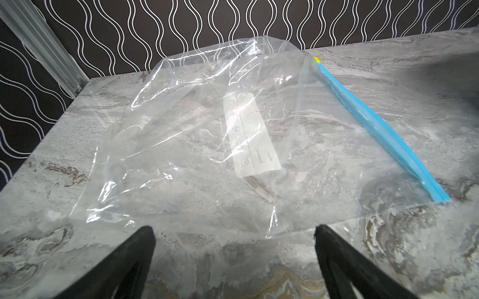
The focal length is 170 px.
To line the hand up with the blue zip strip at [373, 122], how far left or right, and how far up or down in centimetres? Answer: right by 17.6, up by 1.1
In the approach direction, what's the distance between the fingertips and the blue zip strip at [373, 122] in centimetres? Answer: 13.9
